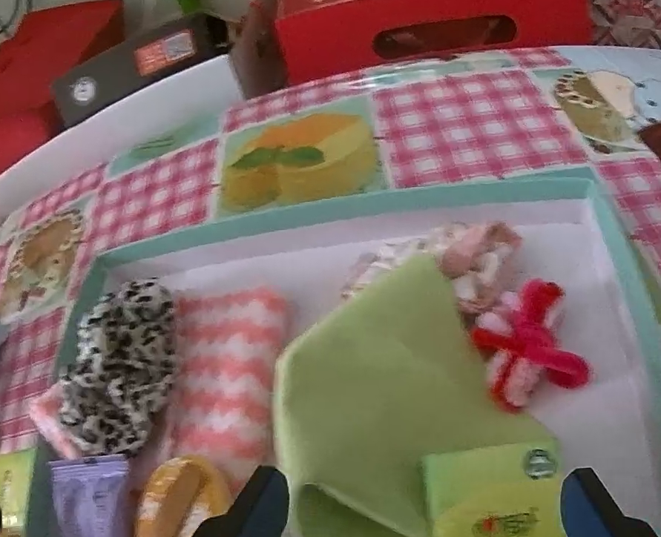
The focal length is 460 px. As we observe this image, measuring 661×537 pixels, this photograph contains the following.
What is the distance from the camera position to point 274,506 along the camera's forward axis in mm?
96

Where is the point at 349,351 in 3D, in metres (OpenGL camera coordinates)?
(0.007, -0.030, -0.166)

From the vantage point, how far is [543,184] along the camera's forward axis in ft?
0.669

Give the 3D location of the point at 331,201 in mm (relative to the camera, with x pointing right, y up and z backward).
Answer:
(0, 34, -229)

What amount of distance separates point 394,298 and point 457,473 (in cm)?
7.1

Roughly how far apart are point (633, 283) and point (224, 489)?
18.4 cm

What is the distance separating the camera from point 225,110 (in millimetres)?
382

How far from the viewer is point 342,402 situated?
0.503 ft

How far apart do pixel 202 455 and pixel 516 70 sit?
34.2cm

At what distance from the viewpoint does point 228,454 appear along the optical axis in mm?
171

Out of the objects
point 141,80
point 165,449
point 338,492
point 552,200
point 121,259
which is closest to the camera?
point 338,492

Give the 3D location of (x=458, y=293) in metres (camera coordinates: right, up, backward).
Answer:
(0.051, -0.010, -0.177)

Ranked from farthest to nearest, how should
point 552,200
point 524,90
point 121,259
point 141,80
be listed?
point 141,80 > point 524,90 > point 121,259 > point 552,200

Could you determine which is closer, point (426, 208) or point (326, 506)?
point (326, 506)

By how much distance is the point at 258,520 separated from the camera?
88 mm

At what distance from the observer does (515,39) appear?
1.357 ft

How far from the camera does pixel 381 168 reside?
0.280 m

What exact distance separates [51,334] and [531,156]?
345mm

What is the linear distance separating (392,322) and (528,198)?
10.0 cm

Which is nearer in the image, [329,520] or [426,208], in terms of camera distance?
[329,520]

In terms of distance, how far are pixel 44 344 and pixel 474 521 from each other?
1.001 feet

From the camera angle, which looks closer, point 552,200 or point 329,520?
point 329,520

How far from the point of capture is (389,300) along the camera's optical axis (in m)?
0.175
